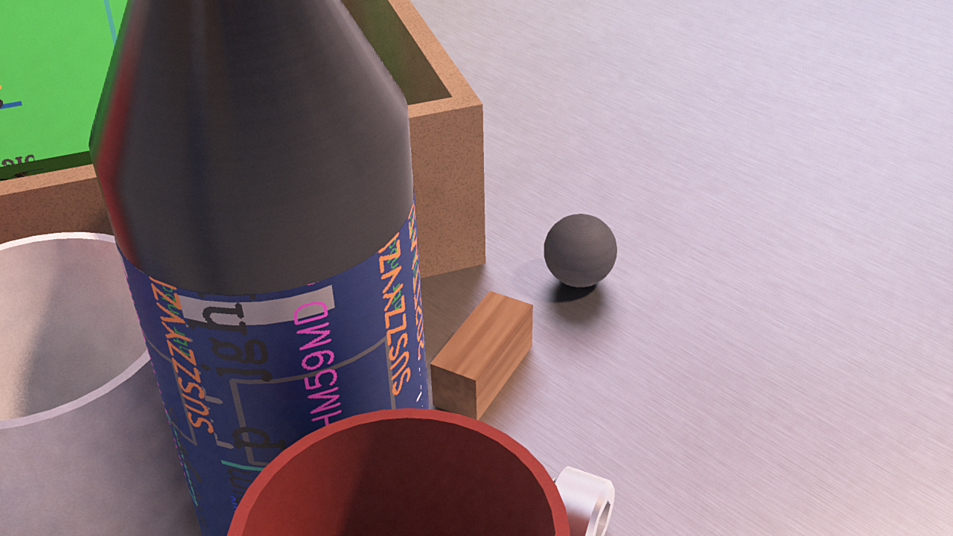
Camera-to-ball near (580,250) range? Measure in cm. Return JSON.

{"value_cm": 39.7}

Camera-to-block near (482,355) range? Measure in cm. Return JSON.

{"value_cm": 35.7}

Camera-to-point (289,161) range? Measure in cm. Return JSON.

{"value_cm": 20.1}

